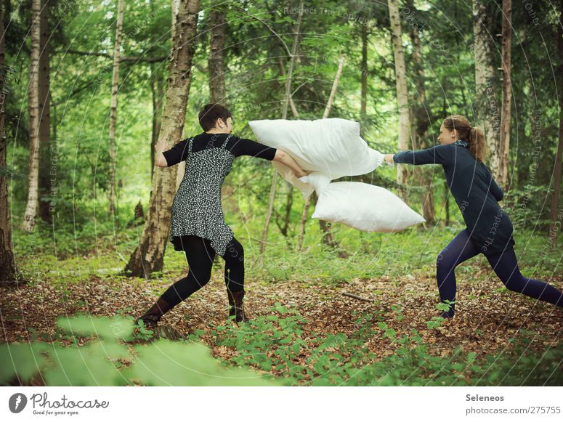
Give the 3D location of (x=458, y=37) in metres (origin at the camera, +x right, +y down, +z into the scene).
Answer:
(2.60, -2.55, 8.02)

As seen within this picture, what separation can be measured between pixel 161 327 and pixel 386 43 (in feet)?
22.3

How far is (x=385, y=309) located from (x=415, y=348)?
2.73ft

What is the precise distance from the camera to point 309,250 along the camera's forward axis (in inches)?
242

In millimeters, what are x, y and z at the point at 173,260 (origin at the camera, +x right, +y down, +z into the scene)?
(-1318, 602, 6684)

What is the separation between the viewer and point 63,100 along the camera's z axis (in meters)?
9.88

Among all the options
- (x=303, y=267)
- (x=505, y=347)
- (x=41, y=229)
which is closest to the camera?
(x=505, y=347)

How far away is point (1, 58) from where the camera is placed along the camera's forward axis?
4244mm

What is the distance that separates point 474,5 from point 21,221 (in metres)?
7.55

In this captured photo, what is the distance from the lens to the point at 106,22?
910 centimetres

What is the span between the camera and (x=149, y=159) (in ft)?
48.3

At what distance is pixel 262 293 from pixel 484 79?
414 cm

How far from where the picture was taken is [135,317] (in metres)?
3.99

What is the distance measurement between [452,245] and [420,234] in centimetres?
457

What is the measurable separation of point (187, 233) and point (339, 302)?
5.40 ft

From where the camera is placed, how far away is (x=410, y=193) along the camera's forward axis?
7.17 metres

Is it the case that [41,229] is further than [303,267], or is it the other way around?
[41,229]

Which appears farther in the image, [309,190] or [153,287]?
[153,287]

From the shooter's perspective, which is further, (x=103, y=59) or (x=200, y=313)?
(x=103, y=59)

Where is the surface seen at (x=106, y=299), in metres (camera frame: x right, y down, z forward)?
(-1.42, 0.72, 4.47)

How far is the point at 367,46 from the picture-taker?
337 inches

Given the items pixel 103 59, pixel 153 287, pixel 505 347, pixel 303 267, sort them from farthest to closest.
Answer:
pixel 103 59
pixel 303 267
pixel 153 287
pixel 505 347

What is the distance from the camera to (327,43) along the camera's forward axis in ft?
20.4
